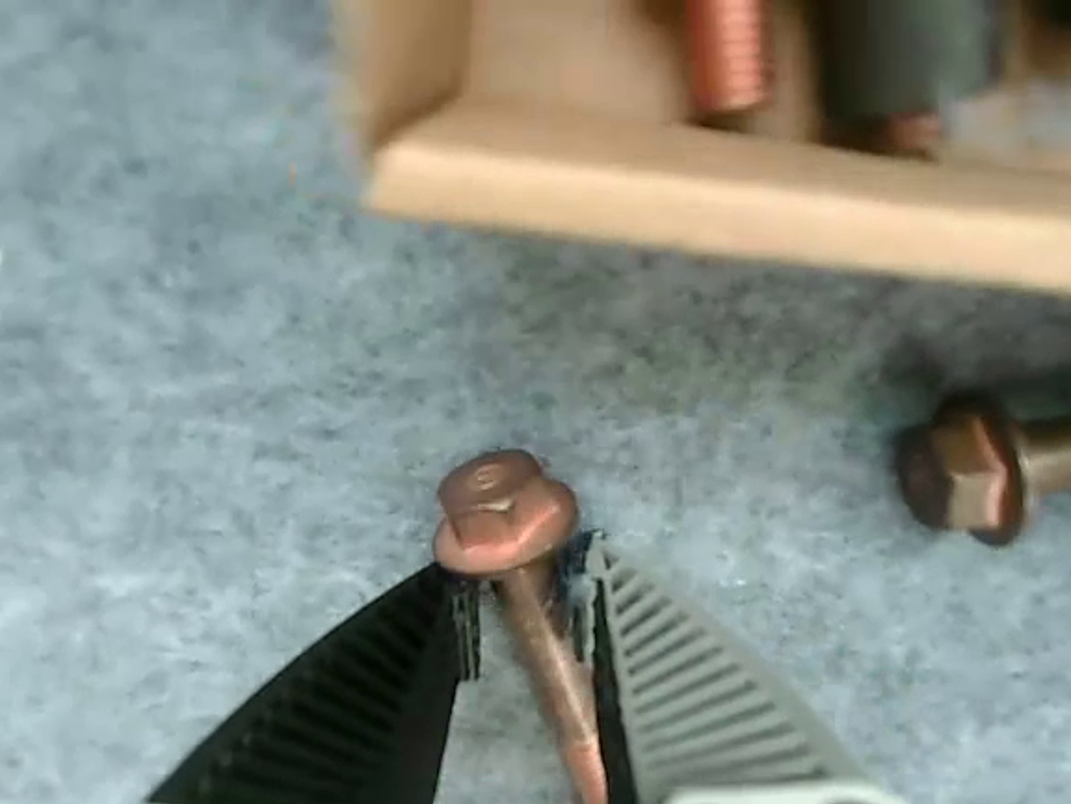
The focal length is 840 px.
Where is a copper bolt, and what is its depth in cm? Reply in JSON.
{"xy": [975, 466], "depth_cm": 10.4}
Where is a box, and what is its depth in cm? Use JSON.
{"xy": [599, 162], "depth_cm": 5.9}
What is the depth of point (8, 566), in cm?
12.9
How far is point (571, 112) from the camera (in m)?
0.096
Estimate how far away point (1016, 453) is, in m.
0.104
